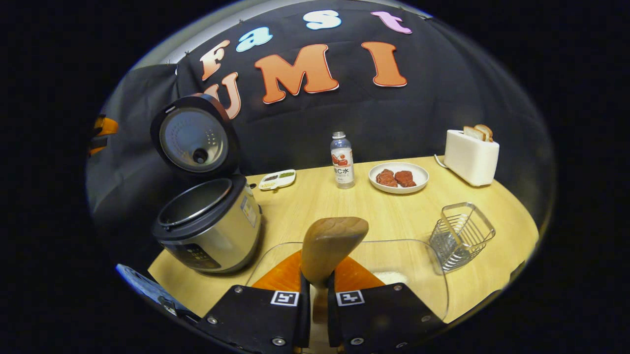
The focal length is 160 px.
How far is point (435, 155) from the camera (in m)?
0.563
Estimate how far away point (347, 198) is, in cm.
45.0
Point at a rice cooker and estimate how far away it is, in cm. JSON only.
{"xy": [209, 233], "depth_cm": 18.8}
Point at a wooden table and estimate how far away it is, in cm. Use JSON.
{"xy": [315, 201], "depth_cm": 47.0}
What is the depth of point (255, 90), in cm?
60.7
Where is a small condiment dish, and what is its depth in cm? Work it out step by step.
Position in the image: (277, 179)
Opposite edges: (258, 184), (295, 176)
Span in pixels = √((295 - 258)² + (184 - 176)²) = 38 px
True span ≈ 16.8 cm
Depth = focal length × true span / span in pixels = 160 × 16.8 / 38 = 70.7 cm
